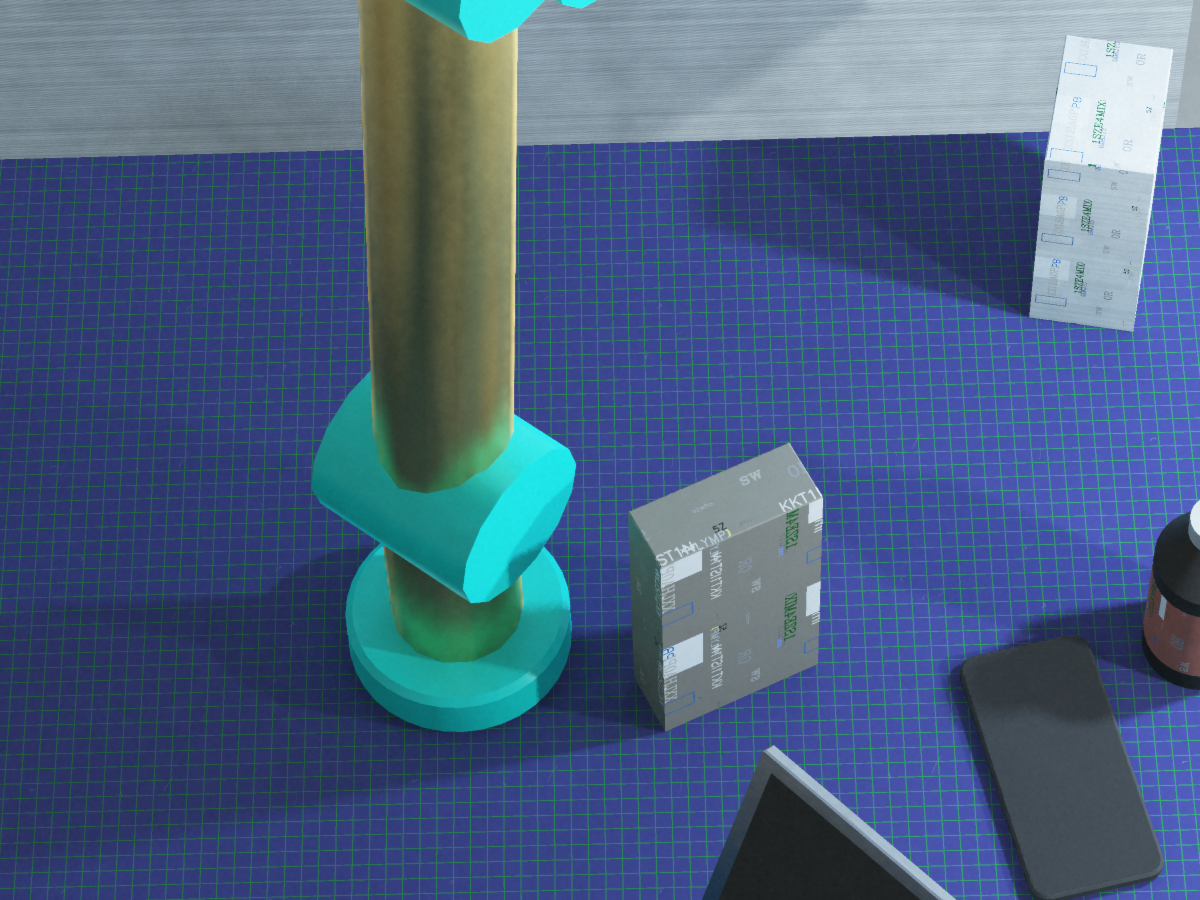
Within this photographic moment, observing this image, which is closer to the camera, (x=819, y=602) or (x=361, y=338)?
(x=819, y=602)

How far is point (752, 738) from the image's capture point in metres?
2.42

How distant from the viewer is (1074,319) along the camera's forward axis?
8.398 feet

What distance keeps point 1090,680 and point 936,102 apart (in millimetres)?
750

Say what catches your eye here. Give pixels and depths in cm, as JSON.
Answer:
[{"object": "phone", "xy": [1060, 769], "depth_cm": 239.6}]

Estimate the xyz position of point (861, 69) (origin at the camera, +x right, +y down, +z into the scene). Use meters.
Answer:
(0.181, -0.264, 3.043)

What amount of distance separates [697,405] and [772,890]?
0.41 m

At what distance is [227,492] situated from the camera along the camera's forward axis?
99.07 inches

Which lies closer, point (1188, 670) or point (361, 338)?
point (1188, 670)

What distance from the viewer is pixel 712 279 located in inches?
101.89

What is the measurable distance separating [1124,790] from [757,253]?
0.41 m

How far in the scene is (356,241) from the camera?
8.562ft

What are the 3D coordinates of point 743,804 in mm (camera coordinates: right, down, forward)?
(72, 179, 2210)

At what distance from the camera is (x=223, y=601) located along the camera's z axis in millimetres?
2477

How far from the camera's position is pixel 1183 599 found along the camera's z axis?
92.81 inches

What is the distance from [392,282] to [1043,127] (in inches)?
41.67

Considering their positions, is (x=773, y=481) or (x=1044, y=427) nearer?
(x=773, y=481)

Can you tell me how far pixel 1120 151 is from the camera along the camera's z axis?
2437mm
